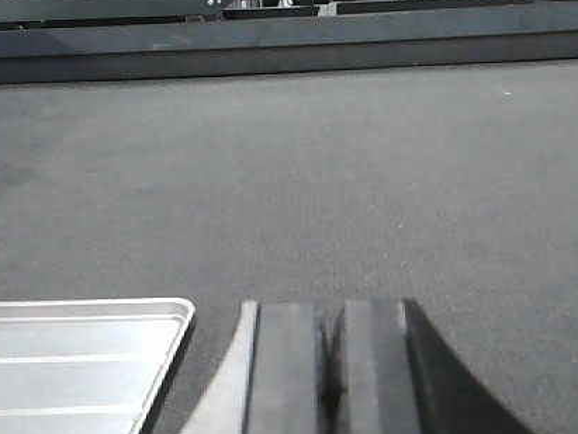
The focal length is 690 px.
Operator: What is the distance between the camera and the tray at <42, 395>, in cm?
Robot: 37.8 cm.
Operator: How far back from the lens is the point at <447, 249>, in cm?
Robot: 49.0 cm.
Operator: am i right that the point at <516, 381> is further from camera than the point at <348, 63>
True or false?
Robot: False.
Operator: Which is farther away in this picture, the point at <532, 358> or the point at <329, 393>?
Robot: The point at <532, 358>.
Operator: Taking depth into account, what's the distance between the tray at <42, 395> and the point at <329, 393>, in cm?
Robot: 32.4 cm.
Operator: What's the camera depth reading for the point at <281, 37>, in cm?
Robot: 101.3 cm.
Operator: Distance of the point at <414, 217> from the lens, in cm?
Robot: 54.4 cm.
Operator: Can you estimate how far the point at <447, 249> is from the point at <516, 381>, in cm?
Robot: 14.5 cm.
